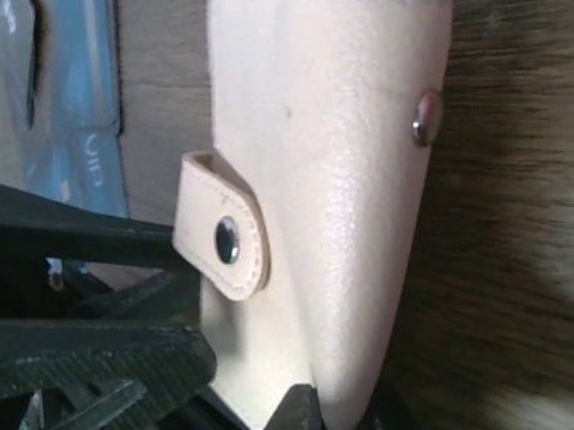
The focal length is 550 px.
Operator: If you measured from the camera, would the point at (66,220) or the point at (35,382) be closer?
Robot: the point at (35,382)
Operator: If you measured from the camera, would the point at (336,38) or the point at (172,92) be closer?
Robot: the point at (336,38)
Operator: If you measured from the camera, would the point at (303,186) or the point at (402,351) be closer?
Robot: the point at (303,186)
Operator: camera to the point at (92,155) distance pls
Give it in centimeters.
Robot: 22.8 centimetres
